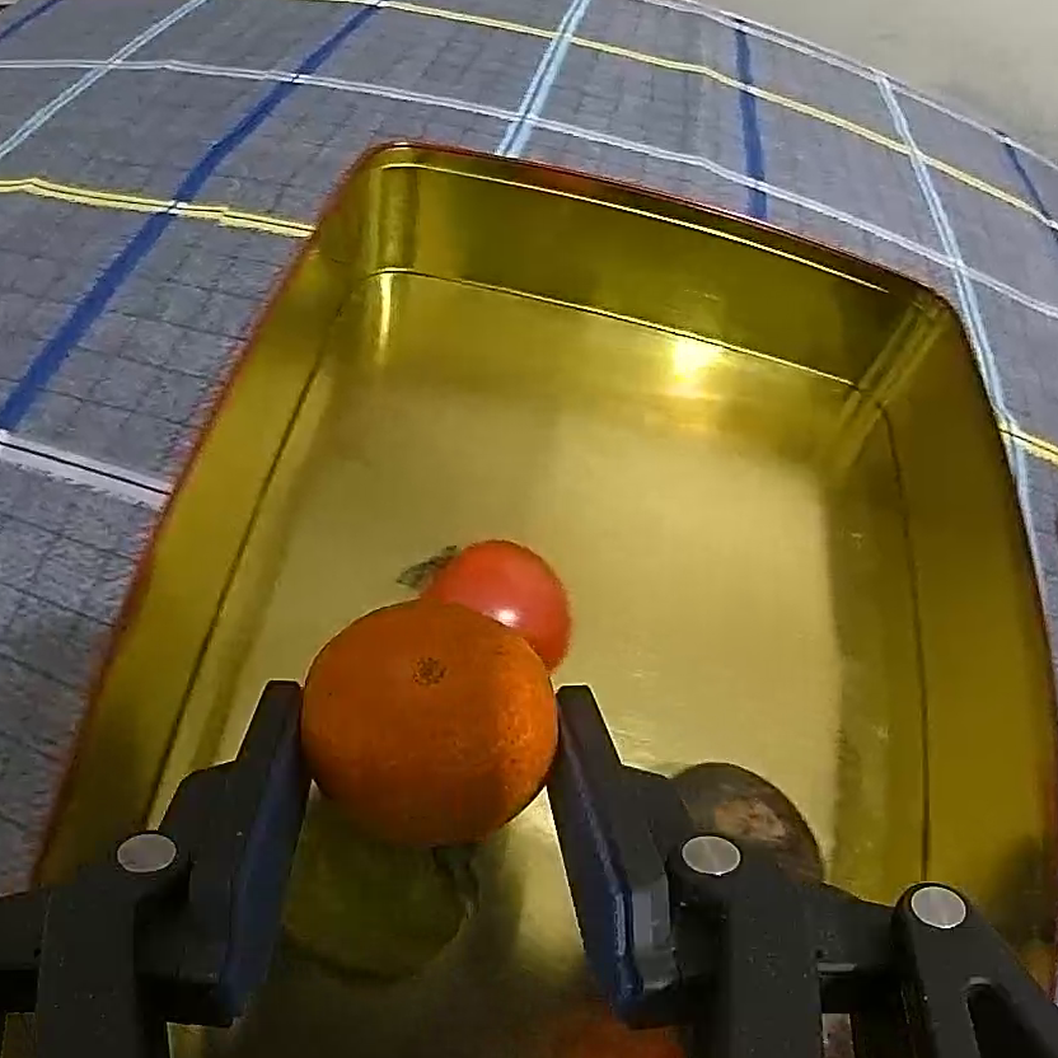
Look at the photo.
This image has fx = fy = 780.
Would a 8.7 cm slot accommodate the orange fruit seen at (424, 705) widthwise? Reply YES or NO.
YES
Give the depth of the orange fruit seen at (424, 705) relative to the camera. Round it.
10 cm
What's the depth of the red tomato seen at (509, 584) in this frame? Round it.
15 cm
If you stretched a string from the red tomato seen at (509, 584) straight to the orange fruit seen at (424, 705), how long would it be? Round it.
5 cm
